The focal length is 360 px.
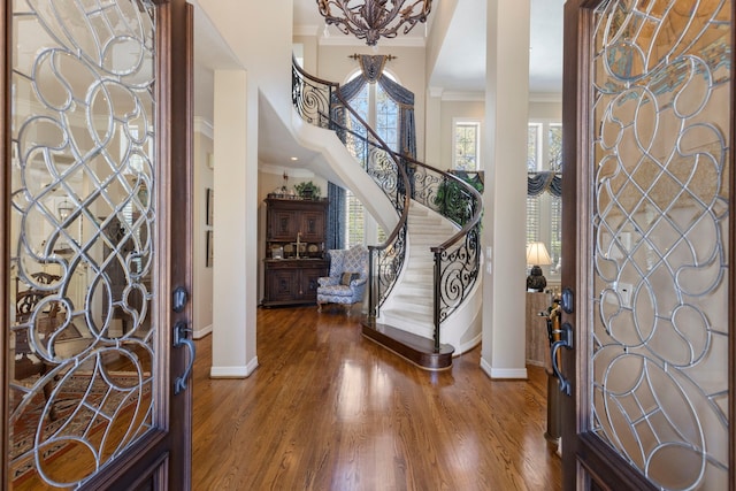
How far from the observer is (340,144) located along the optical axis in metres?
6.41

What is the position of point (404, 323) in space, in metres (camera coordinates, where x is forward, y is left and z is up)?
(4.80, -0.48, -1.04)

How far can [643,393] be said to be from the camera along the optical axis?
1203 mm

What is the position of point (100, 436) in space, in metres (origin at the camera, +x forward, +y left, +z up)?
(1.17, 0.86, -0.61)

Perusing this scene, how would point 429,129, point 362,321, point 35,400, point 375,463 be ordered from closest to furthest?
1. point 35,400
2. point 375,463
3. point 362,321
4. point 429,129

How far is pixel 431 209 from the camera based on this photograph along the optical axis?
698 centimetres

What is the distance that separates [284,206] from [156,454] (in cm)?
658

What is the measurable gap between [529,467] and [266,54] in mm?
4538

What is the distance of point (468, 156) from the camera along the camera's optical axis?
8.15 m

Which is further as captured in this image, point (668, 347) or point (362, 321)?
point (362, 321)

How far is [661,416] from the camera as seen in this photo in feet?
3.84

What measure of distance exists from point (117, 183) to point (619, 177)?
1.62 metres

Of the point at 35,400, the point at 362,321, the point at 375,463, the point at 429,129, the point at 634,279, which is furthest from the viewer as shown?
the point at 429,129

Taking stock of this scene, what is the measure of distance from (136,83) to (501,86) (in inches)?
131

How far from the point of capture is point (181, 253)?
1.27 m

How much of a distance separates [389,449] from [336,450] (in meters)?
0.33

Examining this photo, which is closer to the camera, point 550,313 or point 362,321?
point 550,313

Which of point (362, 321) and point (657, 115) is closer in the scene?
point (657, 115)

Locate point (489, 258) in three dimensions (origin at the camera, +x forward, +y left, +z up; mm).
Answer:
(3725, -1248, -130)

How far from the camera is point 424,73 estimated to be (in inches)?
322

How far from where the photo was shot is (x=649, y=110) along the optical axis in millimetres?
1114

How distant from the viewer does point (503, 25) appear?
3566mm

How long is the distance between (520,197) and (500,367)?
66.5 inches
